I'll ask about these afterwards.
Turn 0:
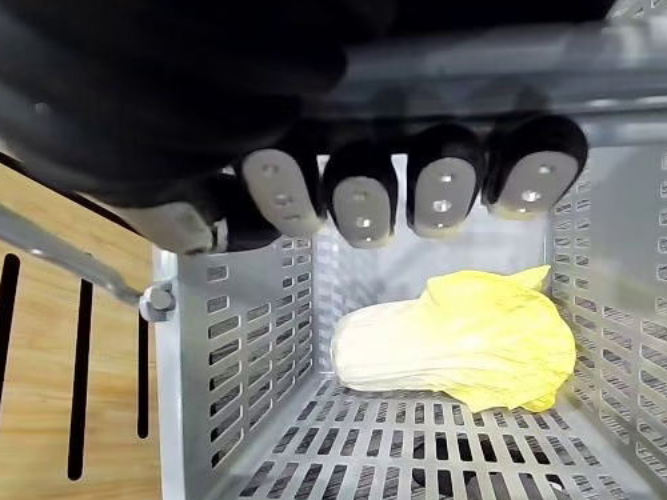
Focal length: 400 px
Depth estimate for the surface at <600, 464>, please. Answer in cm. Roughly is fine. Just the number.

22

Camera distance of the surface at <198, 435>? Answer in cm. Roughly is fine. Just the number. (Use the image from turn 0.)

22

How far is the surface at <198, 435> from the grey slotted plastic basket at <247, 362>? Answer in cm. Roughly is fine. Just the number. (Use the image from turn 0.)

6

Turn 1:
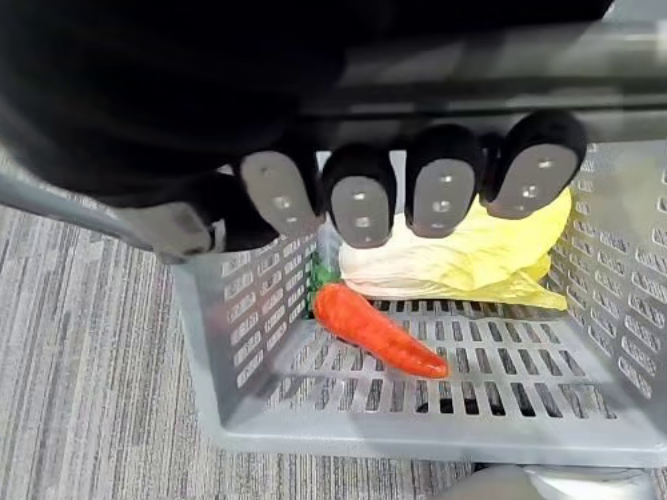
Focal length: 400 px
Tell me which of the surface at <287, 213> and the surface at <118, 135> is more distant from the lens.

surface at <287, 213>

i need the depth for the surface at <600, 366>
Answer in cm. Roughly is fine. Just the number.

26

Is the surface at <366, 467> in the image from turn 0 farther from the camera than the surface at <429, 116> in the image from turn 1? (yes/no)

Yes.

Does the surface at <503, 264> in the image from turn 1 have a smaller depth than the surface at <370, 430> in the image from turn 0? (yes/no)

No.

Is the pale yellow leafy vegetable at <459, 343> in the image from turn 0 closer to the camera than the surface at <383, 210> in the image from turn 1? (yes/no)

No.

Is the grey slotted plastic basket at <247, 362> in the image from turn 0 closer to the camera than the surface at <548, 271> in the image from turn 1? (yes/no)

Yes.

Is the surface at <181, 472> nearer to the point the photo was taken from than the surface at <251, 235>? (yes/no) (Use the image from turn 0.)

No.

